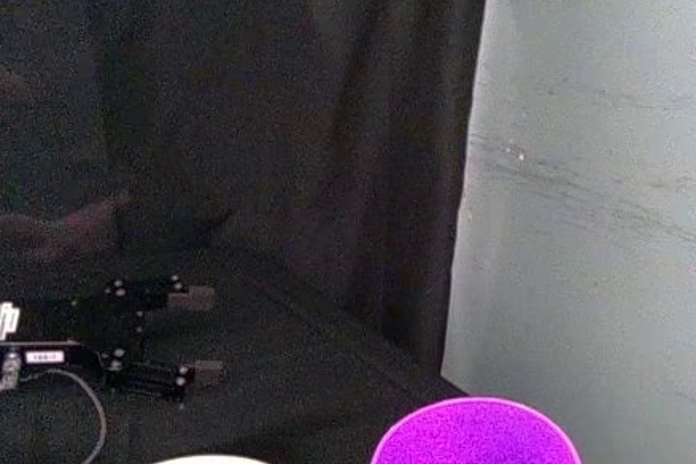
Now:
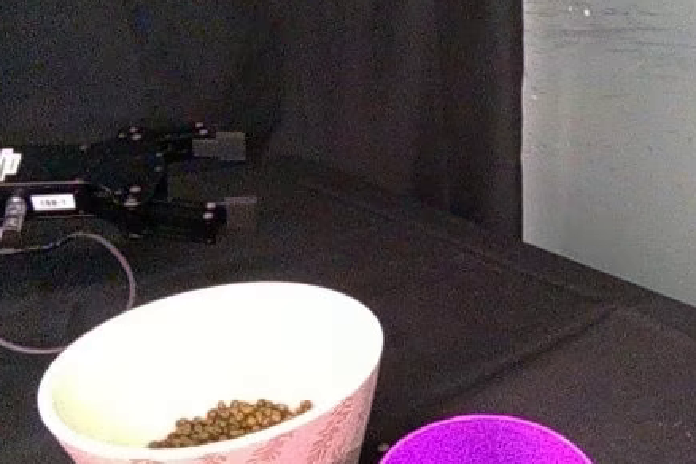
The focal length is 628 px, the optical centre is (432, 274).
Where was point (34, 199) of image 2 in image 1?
[28, 354]
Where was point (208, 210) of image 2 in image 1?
[181, 375]
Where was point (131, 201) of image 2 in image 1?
[116, 365]
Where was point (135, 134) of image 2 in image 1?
[119, 288]
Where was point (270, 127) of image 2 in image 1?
[226, 222]
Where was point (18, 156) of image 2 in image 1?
[16, 312]
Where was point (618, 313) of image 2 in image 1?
out of view
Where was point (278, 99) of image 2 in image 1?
[237, 198]
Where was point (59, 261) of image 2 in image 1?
hidden
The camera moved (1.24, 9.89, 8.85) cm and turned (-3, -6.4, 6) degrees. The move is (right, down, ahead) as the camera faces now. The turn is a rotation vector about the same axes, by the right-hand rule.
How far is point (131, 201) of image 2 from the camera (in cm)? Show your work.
Match in image 1: (116, 365)
Lens distortion: small
Corrected for the turn = (116, 365) rotated by (3, 6.4, -6) degrees = (210, 355)
Shift in y = 355 - 201 = 154 px
Pixels from centre = 355 - 274 = 81 px
Depth = (focal length · move down - pixels from centre · move ahead) / shift = (628 · 9.89 - 81 · 8.85) / 154 = (6210.92 - 716.85) / 154 = 5494.07 / 154 = 35.7 cm
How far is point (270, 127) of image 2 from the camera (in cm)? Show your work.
Match in image 1: (226, 222)
Lens distortion: small
Corrected for the turn = (226, 222) rotated by (3, 6.4, -6) degrees = (295, 209)
Shift in y = 209 - 127 = 82 px
Pixels from centre = 209 - 274 = -65 px
Depth = (focal length · move down - pixels from centre · move ahead) / shift = (628 · 9.89 - (-65) · 8.85) / 82 = (6210.92 - (-575.25)) / 82 = 6786.17 / 82 = 82.8 cm
